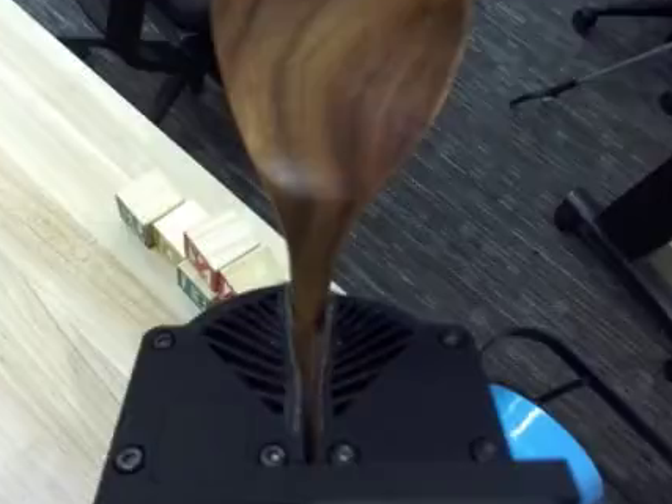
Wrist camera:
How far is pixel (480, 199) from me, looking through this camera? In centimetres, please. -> ~156.2 centimetres.
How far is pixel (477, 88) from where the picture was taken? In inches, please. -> ~68.9 inches.
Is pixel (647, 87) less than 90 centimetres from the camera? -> No.
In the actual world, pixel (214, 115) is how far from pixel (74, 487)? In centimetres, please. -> ~128.7 centimetres.
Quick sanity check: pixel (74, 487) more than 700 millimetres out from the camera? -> No.
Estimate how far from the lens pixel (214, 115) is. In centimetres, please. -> ~147.4 centimetres.
